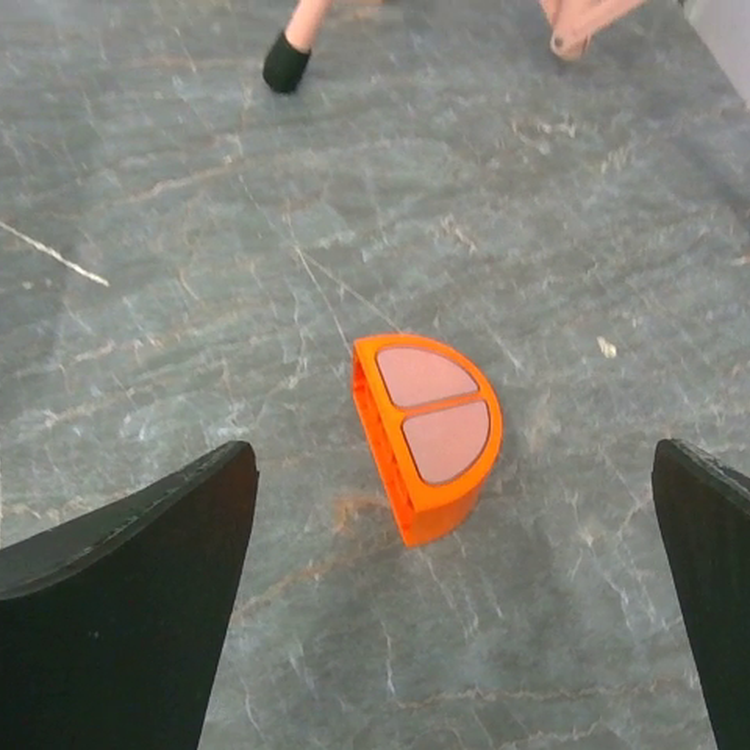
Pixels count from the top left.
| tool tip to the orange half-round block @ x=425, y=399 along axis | 5 cm. |
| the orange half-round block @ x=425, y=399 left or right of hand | Left. |
